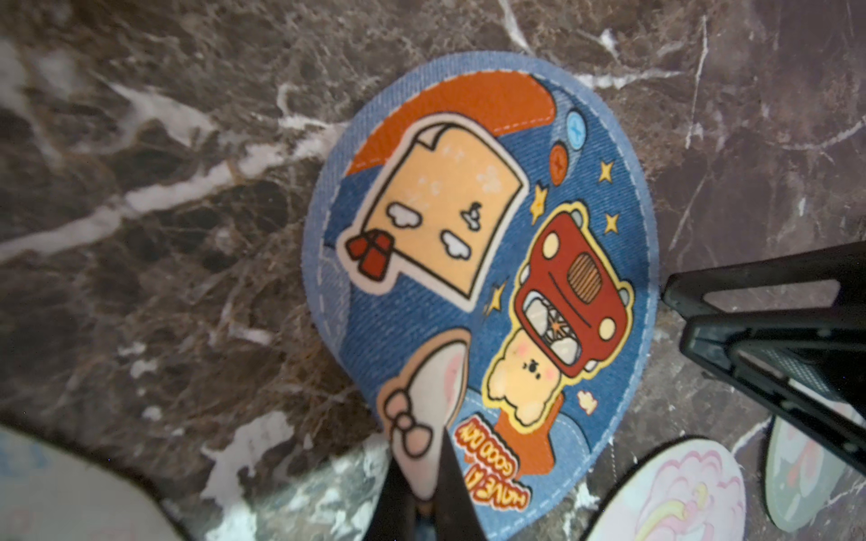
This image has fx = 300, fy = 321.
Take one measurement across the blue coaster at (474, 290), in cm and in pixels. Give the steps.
Actual size ≈ 17.0 cm
Edge pixels: (386, 89), (600, 451)
Apparent size = √((600 − 386)² + (451 − 89)²) = 421 px
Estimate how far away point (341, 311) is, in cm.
7.9
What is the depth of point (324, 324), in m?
0.089
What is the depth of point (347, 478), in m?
0.103
